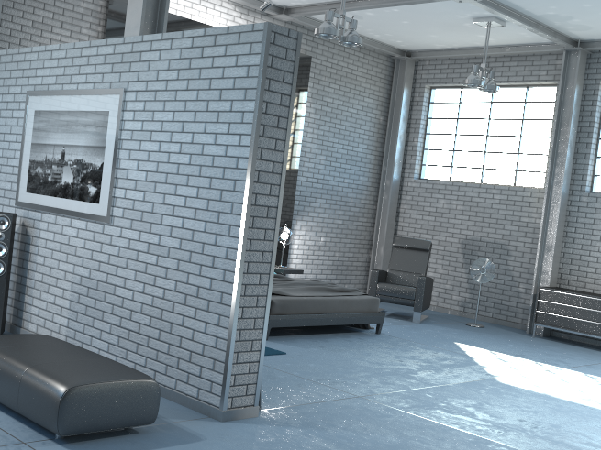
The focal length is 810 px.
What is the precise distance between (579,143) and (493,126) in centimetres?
148

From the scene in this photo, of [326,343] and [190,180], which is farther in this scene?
[326,343]

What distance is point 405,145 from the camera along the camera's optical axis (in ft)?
43.4

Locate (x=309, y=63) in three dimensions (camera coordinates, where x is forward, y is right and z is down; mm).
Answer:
(11580, 126, -2289)

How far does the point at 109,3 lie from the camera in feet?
29.9

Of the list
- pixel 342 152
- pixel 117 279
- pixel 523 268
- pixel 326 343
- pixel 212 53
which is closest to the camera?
pixel 212 53

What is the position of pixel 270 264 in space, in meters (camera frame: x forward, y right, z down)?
(5.24, -0.20, 0.25)

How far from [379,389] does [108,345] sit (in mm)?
2184

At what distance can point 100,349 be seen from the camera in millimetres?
6031

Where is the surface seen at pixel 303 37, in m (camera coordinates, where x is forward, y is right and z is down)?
(11.64, 0.04, -2.68)

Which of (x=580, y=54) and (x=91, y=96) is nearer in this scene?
(x=91, y=96)

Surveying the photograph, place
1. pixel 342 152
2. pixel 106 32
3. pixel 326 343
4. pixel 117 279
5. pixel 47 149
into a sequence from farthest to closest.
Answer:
pixel 342 152 > pixel 106 32 > pixel 326 343 > pixel 47 149 > pixel 117 279

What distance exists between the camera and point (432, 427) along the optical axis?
5601 millimetres

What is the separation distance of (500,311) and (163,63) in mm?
7684

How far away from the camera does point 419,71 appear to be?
43.1 ft

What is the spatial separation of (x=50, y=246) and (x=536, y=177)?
762 centimetres

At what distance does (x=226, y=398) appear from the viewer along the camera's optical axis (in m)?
5.07

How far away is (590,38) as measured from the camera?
10.9 meters

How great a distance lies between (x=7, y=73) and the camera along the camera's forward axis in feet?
24.0

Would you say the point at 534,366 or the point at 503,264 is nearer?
the point at 534,366

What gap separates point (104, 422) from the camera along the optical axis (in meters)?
4.38

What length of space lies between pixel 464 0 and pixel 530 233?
388 centimetres

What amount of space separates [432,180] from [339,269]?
2.06 meters
